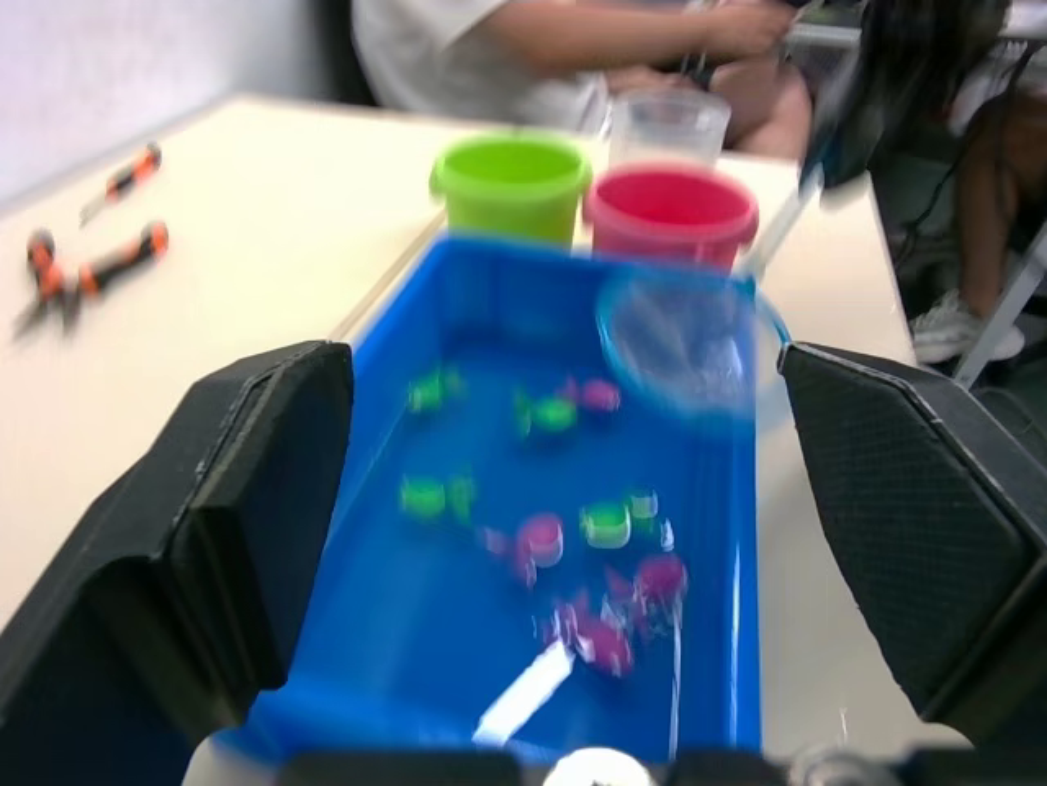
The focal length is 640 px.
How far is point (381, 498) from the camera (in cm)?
31.1
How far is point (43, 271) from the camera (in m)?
0.477
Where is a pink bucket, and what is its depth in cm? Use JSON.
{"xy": [681, 213], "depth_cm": 45.3}
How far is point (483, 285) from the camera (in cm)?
38.0
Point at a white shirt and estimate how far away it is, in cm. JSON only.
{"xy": [427, 58], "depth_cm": 89.9}
